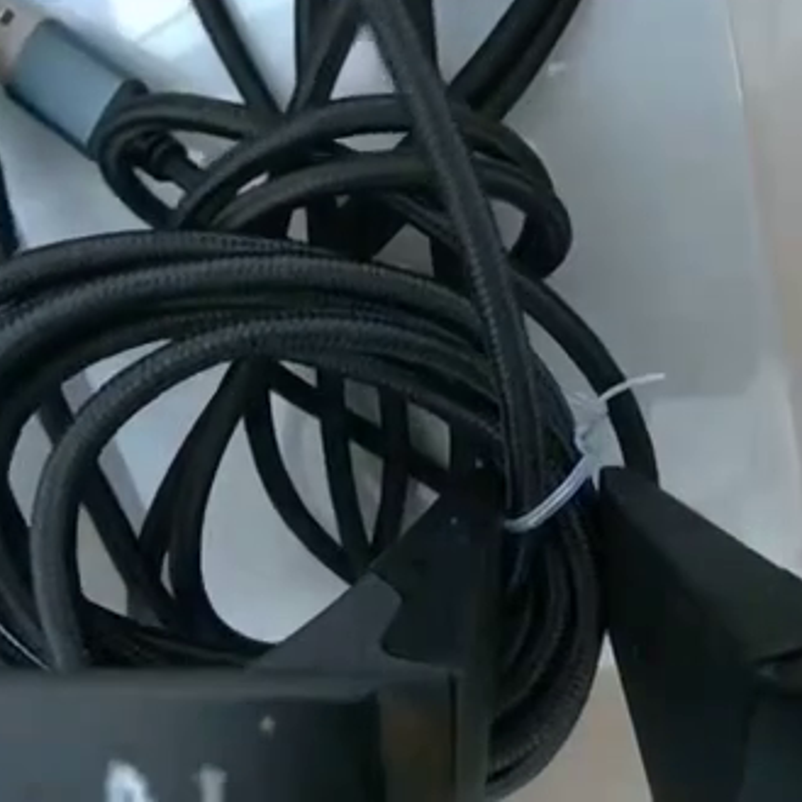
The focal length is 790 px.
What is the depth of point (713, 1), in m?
0.123
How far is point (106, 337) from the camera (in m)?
0.102
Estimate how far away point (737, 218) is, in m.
0.133
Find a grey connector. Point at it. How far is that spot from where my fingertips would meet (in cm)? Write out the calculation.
Where the fingertips would meet: pixel (549, 509), depth ≈ 11.0 cm
Grey connector: pixel (62, 79), depth ≈ 13.5 cm
Forward = object depth − fingertip depth = 13.5 − 11.0 = 2.5 cm
Right of the fingertips ≈ -8.1 cm
Down from the fingertips ≈ -6.9 cm
Total distance = √(forward² + right² + down²) = √(2.5² + (-8.1)² + (-6.9)²) = 10.9 cm
